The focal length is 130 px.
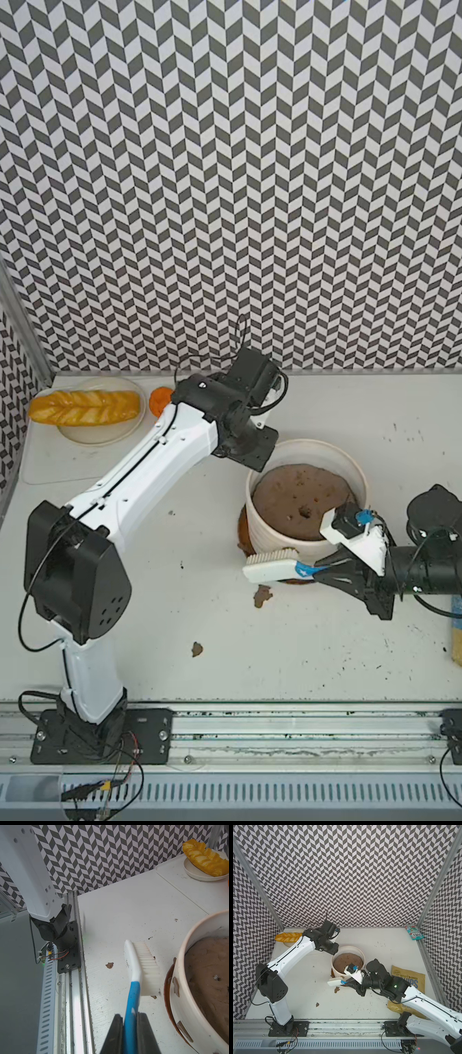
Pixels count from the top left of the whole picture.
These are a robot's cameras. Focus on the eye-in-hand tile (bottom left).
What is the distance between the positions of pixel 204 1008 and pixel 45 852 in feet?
2.083

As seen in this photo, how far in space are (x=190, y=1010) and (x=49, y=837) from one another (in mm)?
609

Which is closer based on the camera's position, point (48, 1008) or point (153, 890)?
point (48, 1008)

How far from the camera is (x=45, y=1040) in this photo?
291mm

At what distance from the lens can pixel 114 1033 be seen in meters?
0.069

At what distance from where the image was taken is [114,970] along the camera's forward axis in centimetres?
35.3

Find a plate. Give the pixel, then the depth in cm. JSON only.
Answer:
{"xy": [194, 872], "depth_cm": 49.7}

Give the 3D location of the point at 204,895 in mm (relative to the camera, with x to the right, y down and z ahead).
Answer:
(315, -142, 434)

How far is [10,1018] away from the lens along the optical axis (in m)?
0.337

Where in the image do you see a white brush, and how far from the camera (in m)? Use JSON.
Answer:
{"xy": [144, 967], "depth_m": 0.117}

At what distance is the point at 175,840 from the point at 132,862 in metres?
0.207

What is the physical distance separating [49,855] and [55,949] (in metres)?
0.338

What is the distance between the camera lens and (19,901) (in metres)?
0.585

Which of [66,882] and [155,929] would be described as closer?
[155,929]

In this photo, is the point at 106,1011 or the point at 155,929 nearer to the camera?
the point at 106,1011

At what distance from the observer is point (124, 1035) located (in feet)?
0.229

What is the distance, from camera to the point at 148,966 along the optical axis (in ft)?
0.390

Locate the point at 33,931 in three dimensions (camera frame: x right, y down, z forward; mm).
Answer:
(-304, -26, 504)

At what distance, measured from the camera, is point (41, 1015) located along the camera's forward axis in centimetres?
32.4
